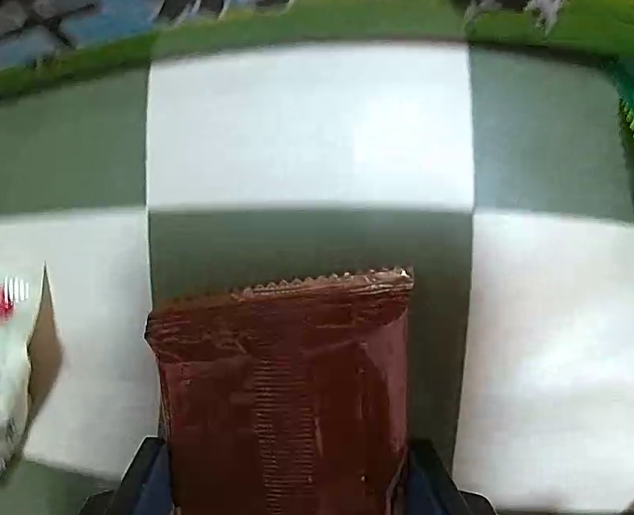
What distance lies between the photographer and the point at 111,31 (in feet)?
0.522

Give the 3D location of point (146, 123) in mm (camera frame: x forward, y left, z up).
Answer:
(184, 66, 55)

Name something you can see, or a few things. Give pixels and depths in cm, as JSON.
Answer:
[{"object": "brown snack packet", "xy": [290, 444], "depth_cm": 10.4}]

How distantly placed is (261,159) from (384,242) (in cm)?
5.3

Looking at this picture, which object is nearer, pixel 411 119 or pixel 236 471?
pixel 236 471

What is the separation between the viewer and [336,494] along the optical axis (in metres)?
0.103

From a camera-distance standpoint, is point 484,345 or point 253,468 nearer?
point 253,468

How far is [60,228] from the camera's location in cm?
18.2

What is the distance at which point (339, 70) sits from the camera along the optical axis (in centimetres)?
17.8

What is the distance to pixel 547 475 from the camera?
15.3 centimetres

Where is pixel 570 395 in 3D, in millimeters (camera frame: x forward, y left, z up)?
(157, -92, -46)

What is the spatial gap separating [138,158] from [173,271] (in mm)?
48

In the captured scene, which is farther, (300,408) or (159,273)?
(159,273)

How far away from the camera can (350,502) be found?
0.337 feet

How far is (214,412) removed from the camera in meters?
0.107

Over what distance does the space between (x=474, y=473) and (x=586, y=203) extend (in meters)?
0.106

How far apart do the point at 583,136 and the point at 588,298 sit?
0.203 ft

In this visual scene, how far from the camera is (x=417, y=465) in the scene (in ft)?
0.336
